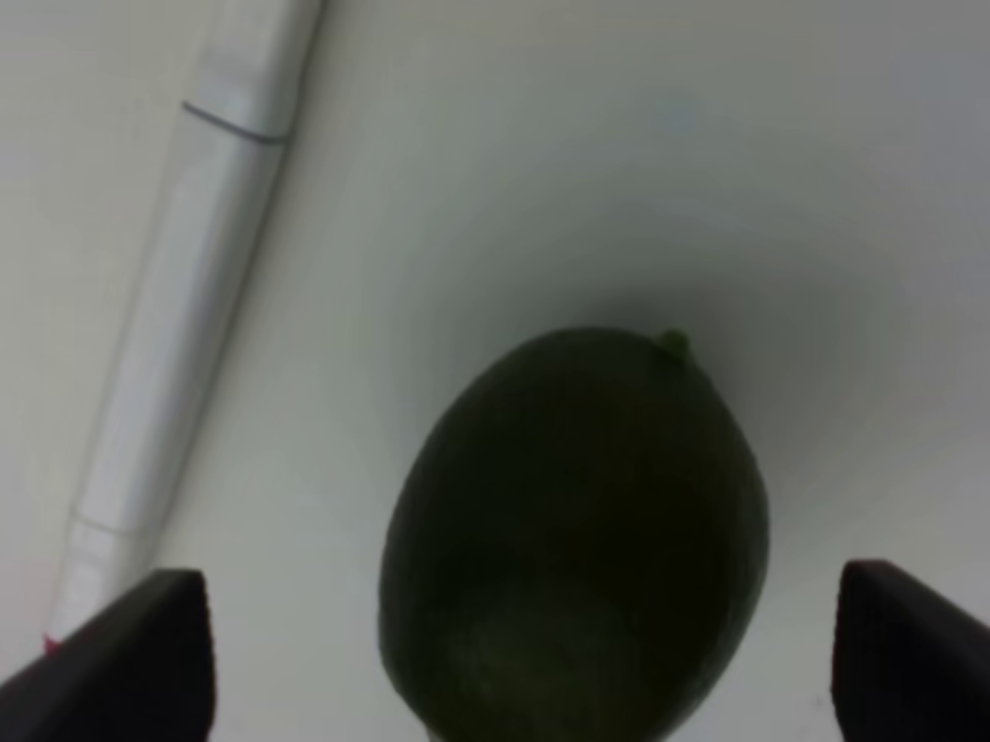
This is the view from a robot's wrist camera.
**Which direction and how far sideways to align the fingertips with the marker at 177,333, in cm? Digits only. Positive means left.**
+6.8

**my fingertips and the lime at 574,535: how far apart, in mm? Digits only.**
15

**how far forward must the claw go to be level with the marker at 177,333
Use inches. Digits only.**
3.1

